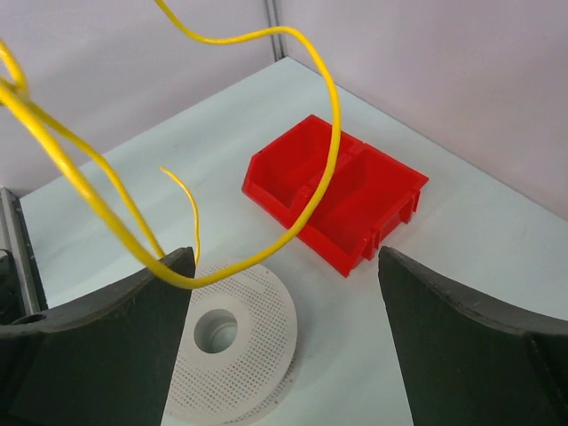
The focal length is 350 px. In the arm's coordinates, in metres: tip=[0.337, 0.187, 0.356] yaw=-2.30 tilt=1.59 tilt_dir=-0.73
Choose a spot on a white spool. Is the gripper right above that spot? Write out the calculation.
White spool: at (219, 386)
Spot straight below the gripper: (322, 412)
Offset right in the picture ≈ -0.109 m
Offset up in the picture ≈ 0.015 m
Picture right, in the arm's axes = (cos(yaw), sin(yaw)) = (cos(-2.30), sin(-2.30)) = (-0.666, -0.746)
Picture up, in the arm's axes = (-sin(yaw), cos(yaw)) = (0.746, -0.666)
Move = offset right × picture right + offset up × picture up = -0.109 × (-0.666, -0.746) + 0.015 × (0.746, -0.666) = (0.084, 0.071) m
Target = tip + move = (0.337, 0.187) + (0.084, 0.071) = (0.421, 0.258) m
Length of the move = √(0.084² + 0.071²) = 0.110 m
Lined up (within 0.02 m)? 0.110 ≥ 0.02, so no
